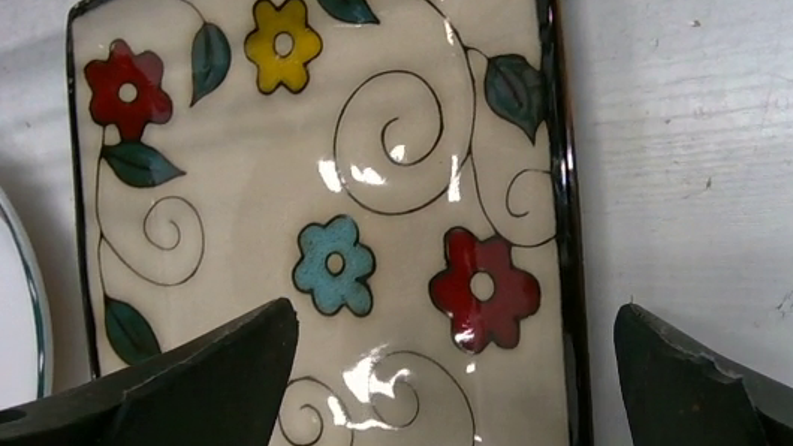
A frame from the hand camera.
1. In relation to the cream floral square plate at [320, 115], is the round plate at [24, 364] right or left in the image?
left
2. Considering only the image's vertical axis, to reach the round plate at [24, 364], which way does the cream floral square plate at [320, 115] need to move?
down
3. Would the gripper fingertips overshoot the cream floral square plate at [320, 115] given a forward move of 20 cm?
yep
